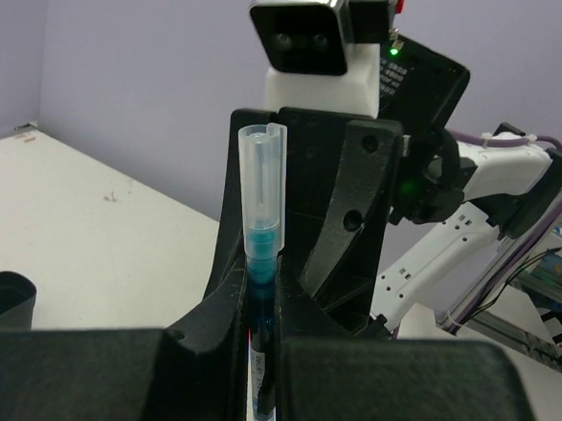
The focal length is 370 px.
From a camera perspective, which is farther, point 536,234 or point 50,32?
point 50,32

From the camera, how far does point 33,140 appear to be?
0.780m

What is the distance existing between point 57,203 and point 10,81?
12.05 inches

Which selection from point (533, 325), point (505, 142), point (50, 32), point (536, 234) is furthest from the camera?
point (533, 325)

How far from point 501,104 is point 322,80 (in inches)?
23.11

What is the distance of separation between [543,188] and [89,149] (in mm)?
875

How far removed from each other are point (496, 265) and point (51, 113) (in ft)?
3.304

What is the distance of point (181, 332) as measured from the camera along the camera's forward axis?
7.6 centimetres

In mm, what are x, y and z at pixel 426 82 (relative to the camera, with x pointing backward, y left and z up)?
(-223, -87, 76)

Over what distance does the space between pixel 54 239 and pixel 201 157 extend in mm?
330

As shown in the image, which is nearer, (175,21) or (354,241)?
(354,241)

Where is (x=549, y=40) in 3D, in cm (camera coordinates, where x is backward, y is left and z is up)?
(-57.5, -41.4, 26.3)

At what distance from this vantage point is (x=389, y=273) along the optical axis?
1.633ft

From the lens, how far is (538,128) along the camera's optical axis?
62.7 cm

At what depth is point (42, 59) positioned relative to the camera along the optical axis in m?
0.803

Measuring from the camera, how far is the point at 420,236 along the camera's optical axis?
761 mm

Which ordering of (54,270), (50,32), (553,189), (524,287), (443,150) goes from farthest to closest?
(524,287), (50,32), (54,270), (553,189), (443,150)

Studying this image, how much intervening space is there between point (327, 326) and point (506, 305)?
44.18 inches

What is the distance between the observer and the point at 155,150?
824 millimetres

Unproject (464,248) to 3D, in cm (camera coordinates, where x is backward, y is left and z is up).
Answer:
(-46.8, -23.3, -4.8)

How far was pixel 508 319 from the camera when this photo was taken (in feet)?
3.090

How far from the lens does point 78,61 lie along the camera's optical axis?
0.787m
